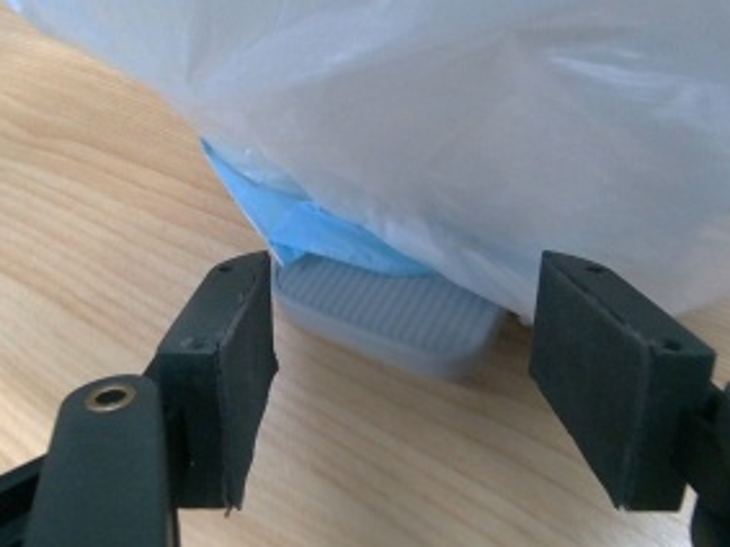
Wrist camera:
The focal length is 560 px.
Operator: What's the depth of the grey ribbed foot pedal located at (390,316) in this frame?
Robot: The camera sees the grey ribbed foot pedal located at (390,316) at a depth of 0.154m.
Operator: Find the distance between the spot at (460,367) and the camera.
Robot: The camera is separated from the spot at (460,367) by 0.146m.
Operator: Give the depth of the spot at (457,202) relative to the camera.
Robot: Seen from the camera, the spot at (457,202) lies at a depth of 0.130m.
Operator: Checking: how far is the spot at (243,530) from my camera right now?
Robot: The camera is separated from the spot at (243,530) by 0.152m.
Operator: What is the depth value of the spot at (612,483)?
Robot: The picture puts the spot at (612,483) at a depth of 0.080m.
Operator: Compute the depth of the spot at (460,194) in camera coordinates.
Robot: From the lens, the spot at (460,194) is about 0.127m away.
